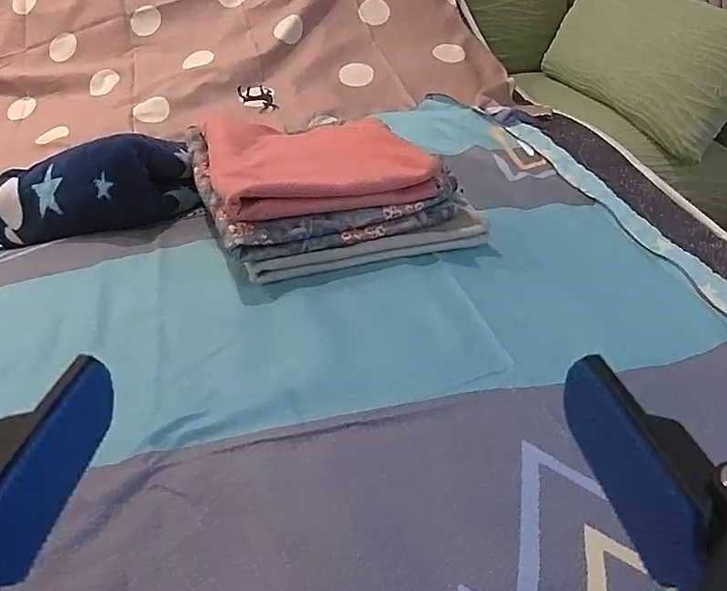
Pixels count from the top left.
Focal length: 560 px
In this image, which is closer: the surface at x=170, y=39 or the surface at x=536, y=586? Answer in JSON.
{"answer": "surface at x=536, y=586"}
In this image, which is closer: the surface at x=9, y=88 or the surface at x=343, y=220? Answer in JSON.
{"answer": "surface at x=343, y=220"}
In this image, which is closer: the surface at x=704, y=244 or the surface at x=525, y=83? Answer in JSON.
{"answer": "surface at x=704, y=244"}
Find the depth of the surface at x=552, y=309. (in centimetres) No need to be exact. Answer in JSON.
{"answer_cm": 43}
